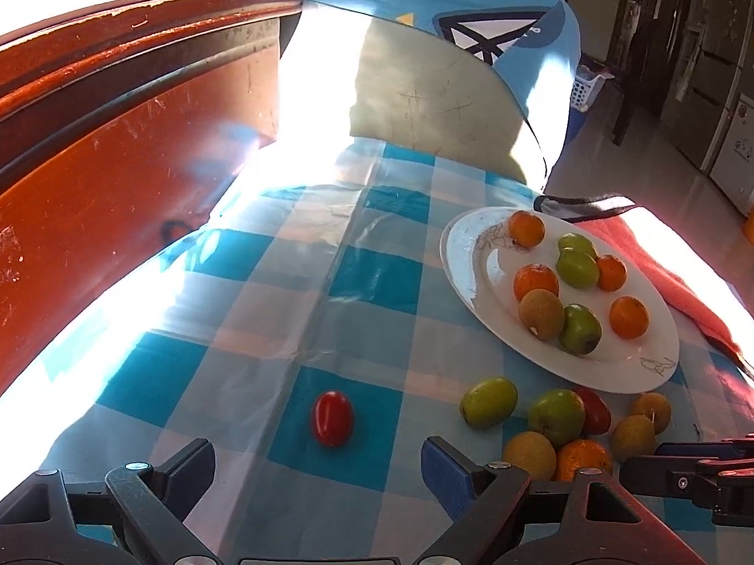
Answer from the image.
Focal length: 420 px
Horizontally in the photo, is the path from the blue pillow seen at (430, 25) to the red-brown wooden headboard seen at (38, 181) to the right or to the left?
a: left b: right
a
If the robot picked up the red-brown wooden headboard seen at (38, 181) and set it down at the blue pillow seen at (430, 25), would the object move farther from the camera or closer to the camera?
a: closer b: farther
b
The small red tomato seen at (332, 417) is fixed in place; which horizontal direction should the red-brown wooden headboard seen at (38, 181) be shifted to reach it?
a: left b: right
b
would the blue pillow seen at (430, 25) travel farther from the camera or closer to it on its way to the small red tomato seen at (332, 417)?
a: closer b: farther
a
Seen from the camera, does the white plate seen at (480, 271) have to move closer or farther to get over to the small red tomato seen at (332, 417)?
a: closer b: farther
a
